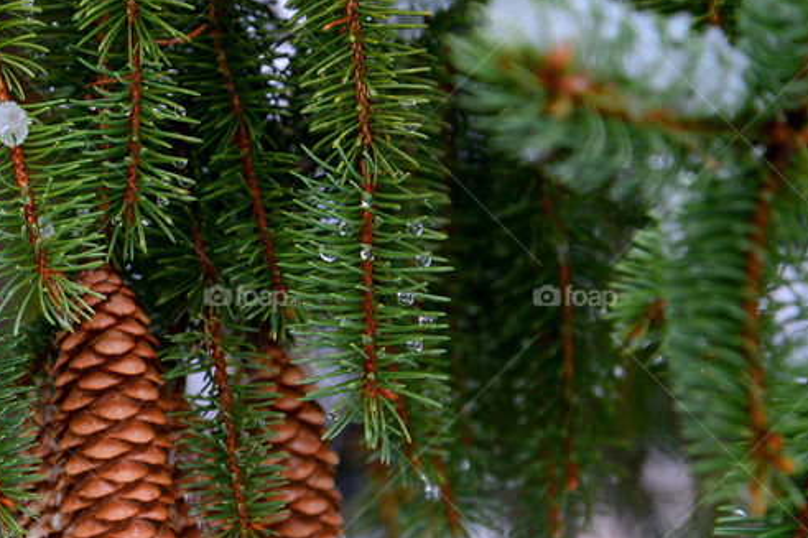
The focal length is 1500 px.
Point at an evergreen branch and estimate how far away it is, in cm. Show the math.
Position in the image: (751, 343)
Edges: (754, 514), (770, 148)
Size in the image = sqrt((770 - 754)**2 + (514 - 148)**2) = 366 px
Actual size ~ 6.8 cm
Distance = focal length * actual size / size in the image = 1500 * 6.8 / 366 = 27.9 cm
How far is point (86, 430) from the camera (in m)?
0.375
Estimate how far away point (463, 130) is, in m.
0.502
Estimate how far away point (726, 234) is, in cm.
28.2
